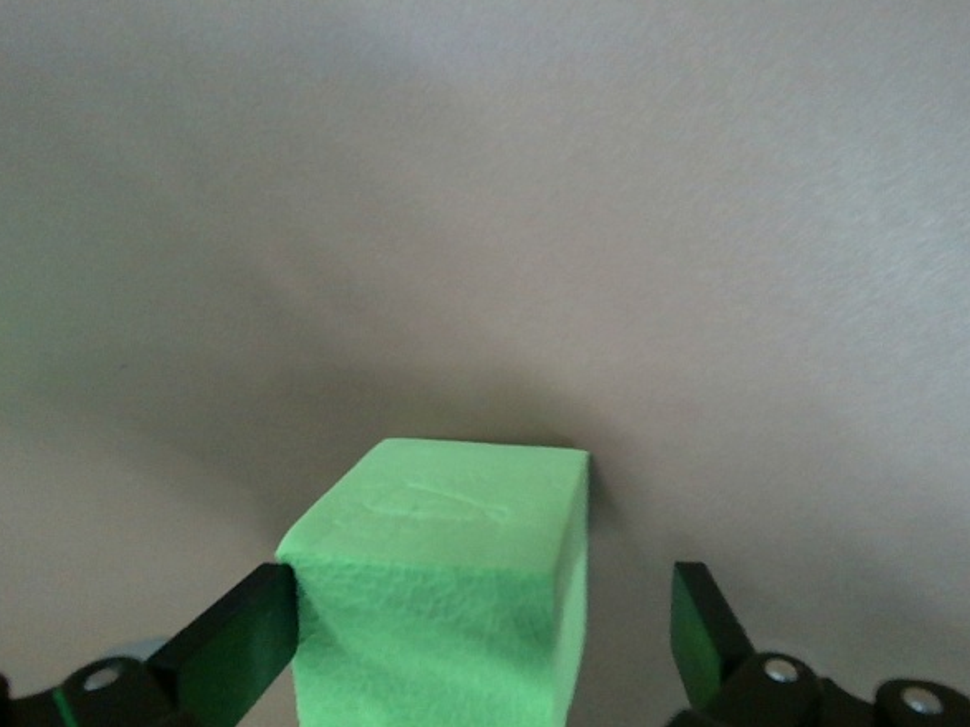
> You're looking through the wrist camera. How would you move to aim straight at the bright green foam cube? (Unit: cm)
left by 0.8 centimeters and up by 2.1 centimeters
